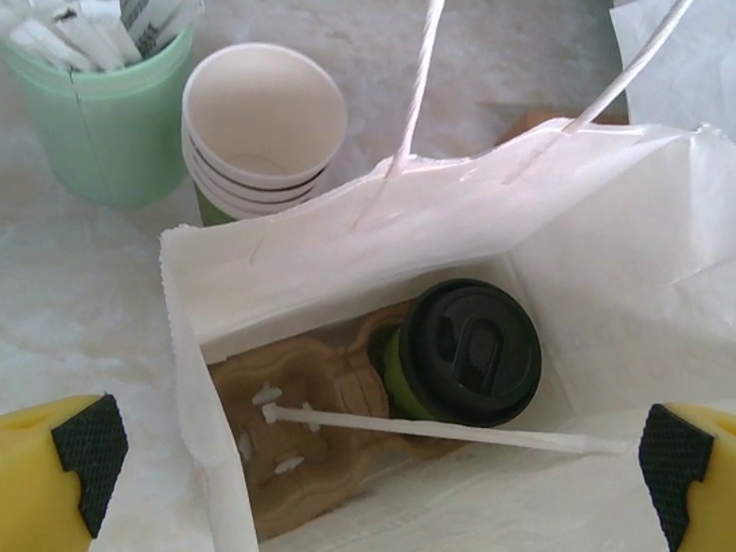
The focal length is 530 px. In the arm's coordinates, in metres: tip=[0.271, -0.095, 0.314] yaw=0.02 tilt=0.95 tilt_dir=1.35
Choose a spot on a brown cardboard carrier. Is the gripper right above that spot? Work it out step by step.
Brown cardboard carrier: pixel (300, 432)
Going straight down, the gripper lands at: (236, 472)
Error right in the picture ≈ 0.041 m
Error up in the picture ≈ 0.026 m
Picture right, in the arm's axes = (cos(yaw), sin(yaw)) = (cos(0.02), sin(0.02)) = (1.000, 0.020)
Picture up, in the arm's axes = (-sin(yaw), cos(yaw)) = (-0.020, 1.000)
Move = error right × picture right + error up × picture up = 0.041 × (1.000, 0.020) + 0.026 × (-0.020, 1.000) = (0.040, 0.027) m
Goal = tip + move = (0.271, -0.095) + (0.040, 0.027) = (0.311, -0.068) m
Distance to move = √(0.040² + 0.027²) = 0.048 m
Lined up (within 0.02 m)? 0.048 ≥ 0.02, so no
